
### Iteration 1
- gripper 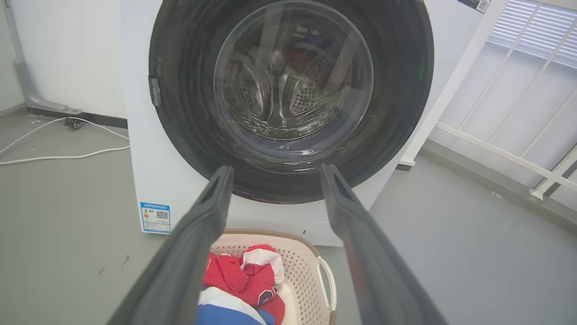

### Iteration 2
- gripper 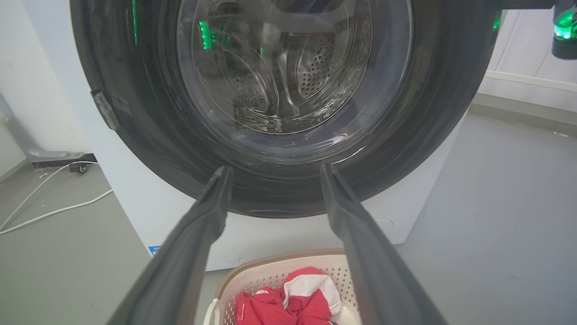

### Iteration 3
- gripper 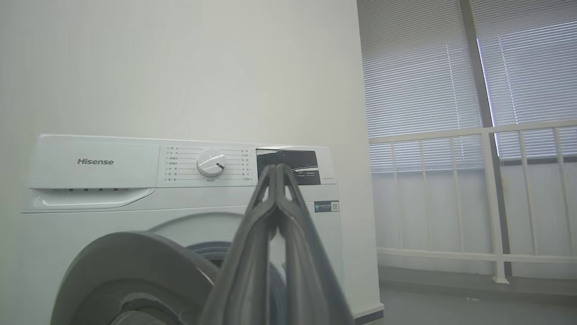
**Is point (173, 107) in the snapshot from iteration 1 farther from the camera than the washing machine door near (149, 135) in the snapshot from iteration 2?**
Yes

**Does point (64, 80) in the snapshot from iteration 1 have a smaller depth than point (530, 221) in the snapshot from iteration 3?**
Yes

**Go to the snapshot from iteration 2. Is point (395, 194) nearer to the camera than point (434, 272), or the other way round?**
Point (395, 194)

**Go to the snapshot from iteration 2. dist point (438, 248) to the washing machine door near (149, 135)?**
Around 72.3 centimetres

